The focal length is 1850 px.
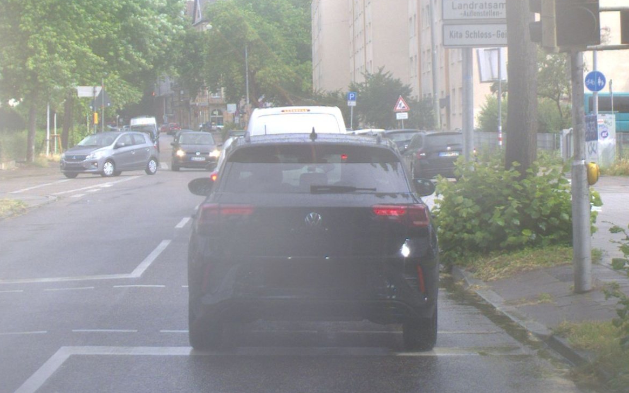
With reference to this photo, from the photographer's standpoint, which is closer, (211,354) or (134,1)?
(211,354)

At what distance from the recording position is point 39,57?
7571 centimetres

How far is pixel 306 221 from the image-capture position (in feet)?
40.6

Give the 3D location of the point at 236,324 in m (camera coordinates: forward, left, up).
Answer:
(12.51, 0.53, -0.86)

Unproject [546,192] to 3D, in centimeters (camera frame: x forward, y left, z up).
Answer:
(2030, -254, 4)

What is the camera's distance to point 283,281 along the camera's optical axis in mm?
11966

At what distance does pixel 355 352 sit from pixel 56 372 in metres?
2.09

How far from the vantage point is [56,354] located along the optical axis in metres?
12.9

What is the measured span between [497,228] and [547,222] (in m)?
0.55

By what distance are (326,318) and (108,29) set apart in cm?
6376

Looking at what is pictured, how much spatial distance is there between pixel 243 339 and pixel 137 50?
64.9m

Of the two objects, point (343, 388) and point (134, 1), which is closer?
point (343, 388)

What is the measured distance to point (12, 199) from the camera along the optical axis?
124 ft

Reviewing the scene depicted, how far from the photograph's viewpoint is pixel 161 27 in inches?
3024

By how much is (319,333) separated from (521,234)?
8.09 m

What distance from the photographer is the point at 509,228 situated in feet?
65.8

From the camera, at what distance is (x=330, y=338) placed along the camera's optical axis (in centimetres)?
1238

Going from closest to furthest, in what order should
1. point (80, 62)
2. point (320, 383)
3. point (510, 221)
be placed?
1. point (320, 383)
2. point (510, 221)
3. point (80, 62)

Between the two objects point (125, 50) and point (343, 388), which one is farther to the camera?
point (125, 50)

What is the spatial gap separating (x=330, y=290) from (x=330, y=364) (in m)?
0.55

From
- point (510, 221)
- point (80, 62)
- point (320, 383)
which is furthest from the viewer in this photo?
point (80, 62)

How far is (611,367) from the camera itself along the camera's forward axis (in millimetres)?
11604

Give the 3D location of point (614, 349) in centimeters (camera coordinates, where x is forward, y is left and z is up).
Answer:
(1210, -195, -99)
